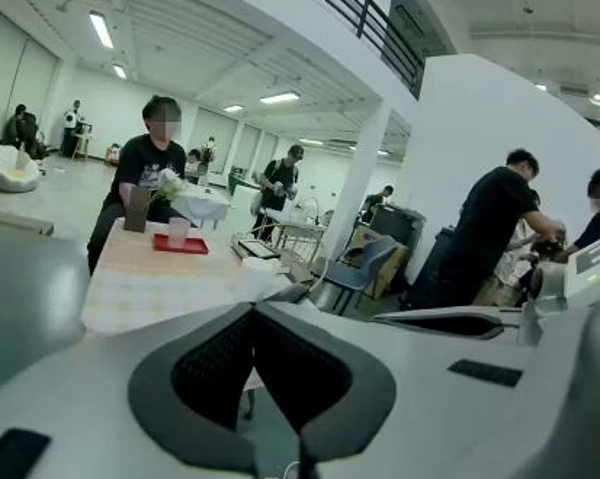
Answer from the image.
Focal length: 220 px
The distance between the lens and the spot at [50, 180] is 2.06 m.
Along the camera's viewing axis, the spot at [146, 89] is 3.46 m out.
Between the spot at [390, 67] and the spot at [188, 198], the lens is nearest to the spot at [188, 198].
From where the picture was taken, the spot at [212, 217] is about 2.38 m away.
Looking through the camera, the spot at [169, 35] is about 1.94 m away.
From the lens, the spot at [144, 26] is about 1.66 m away.
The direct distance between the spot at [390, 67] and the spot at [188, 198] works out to 3.40 m.
